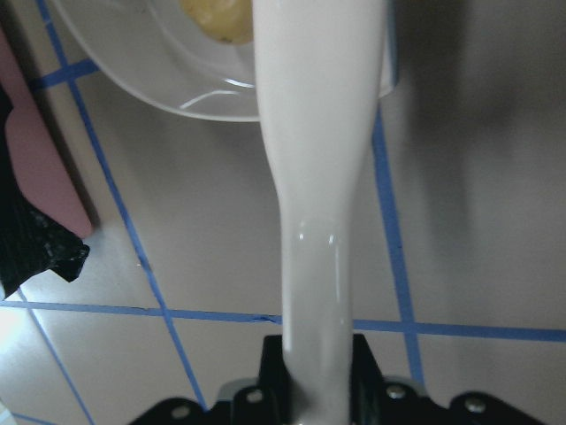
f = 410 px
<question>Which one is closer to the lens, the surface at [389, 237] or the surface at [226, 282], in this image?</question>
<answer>the surface at [389, 237]</answer>
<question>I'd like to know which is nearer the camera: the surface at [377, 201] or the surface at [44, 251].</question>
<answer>the surface at [377, 201]</answer>
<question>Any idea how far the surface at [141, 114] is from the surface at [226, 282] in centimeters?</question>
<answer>15.2 cm</answer>
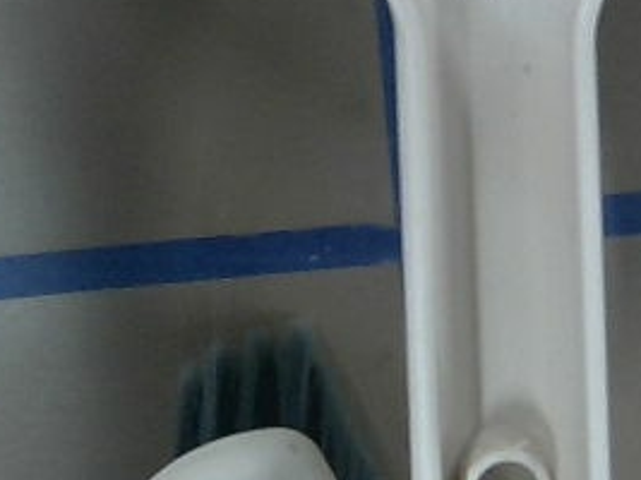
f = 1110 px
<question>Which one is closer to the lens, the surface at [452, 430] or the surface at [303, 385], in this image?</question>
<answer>the surface at [452, 430]</answer>
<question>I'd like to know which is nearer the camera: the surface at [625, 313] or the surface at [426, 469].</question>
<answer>the surface at [426, 469]</answer>
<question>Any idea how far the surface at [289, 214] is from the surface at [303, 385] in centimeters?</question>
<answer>3.9 cm</answer>
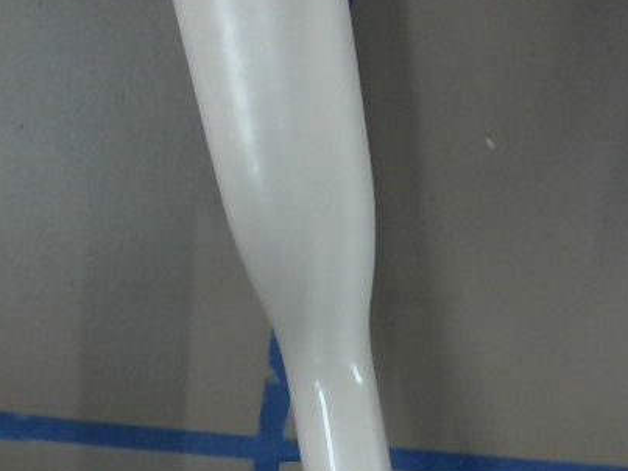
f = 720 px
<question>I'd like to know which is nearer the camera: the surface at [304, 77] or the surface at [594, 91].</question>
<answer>the surface at [304, 77]</answer>
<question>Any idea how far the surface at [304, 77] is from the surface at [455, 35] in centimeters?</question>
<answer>7.3 cm</answer>
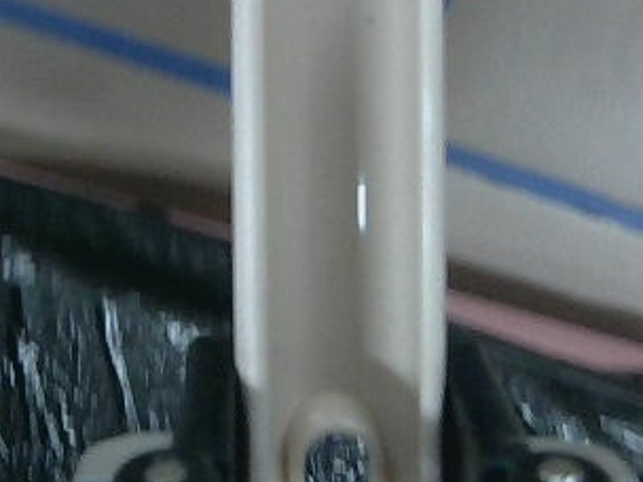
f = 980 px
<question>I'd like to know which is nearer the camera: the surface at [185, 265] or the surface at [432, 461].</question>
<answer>the surface at [432, 461]</answer>
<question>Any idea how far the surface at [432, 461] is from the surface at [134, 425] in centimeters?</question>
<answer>17.0 cm</answer>
